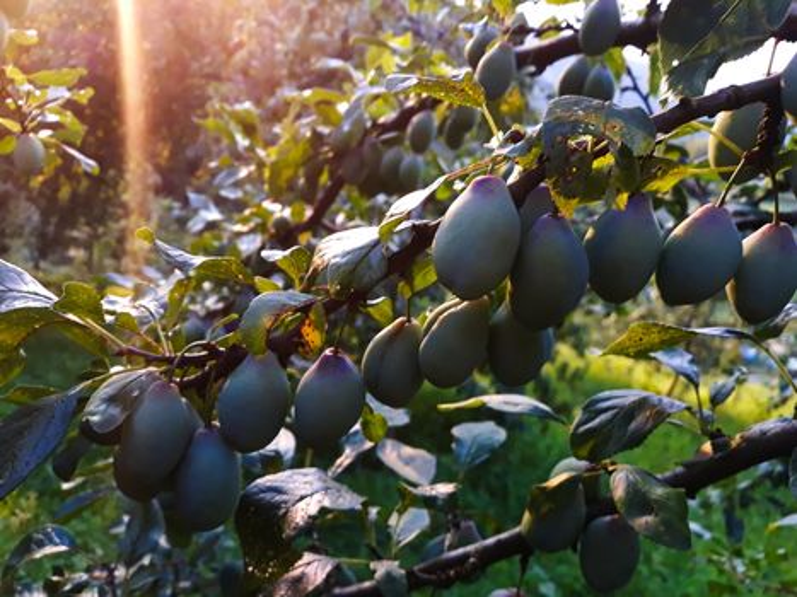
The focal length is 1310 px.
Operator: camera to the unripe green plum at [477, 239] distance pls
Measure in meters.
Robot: It's about 0.421m away.
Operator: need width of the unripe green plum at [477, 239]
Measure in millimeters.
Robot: I'd say 26mm.
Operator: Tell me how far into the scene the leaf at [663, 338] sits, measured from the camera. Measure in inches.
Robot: Maybe 21.3in.
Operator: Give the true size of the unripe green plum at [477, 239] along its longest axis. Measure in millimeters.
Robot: I'd say 41mm.
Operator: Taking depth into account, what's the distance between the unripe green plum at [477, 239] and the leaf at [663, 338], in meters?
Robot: That's roughly 0.150m.
